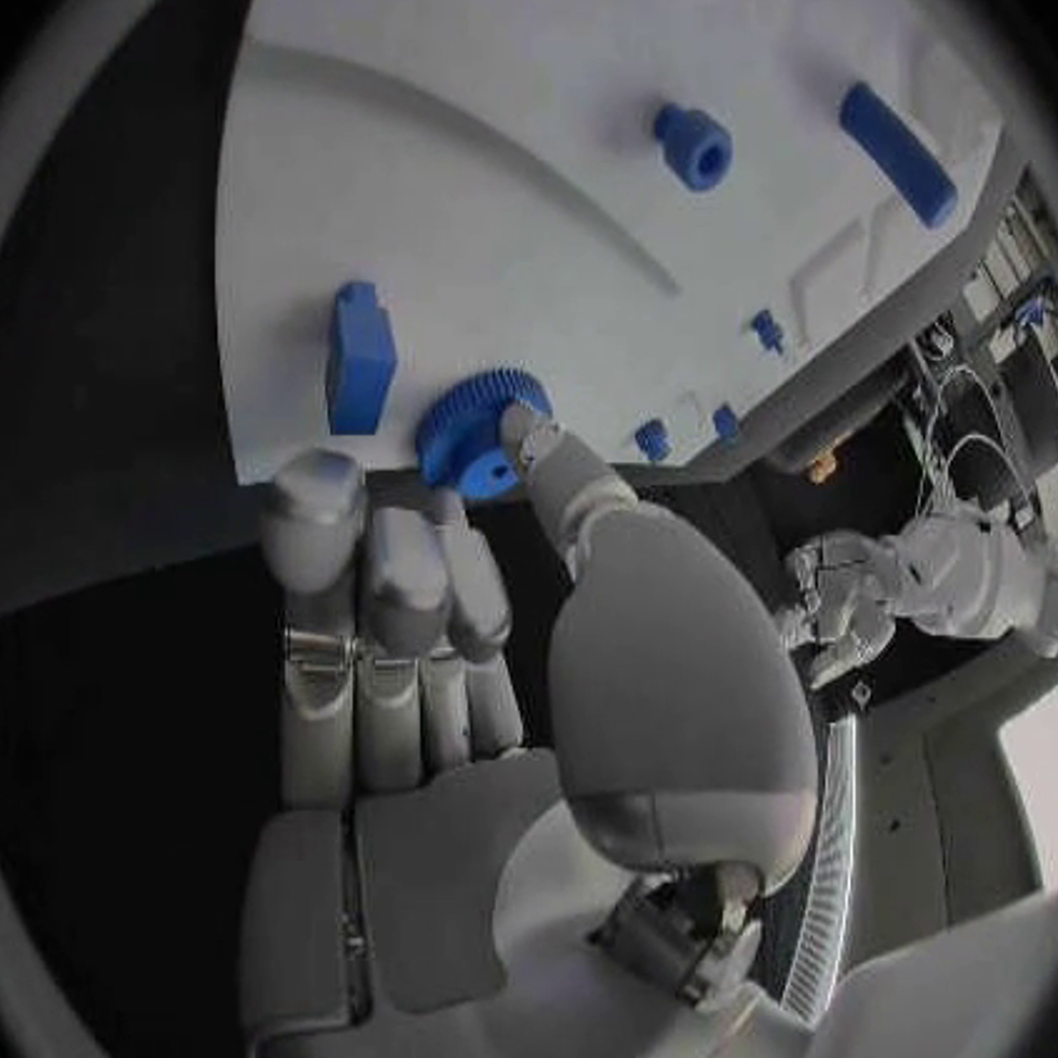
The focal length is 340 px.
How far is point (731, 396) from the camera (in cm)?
23.6
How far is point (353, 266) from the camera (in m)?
0.064
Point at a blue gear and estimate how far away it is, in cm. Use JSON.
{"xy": [458, 441], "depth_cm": 12.4}
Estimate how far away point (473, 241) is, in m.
0.073
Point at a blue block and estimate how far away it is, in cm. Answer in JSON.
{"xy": [361, 358], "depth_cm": 6.1}
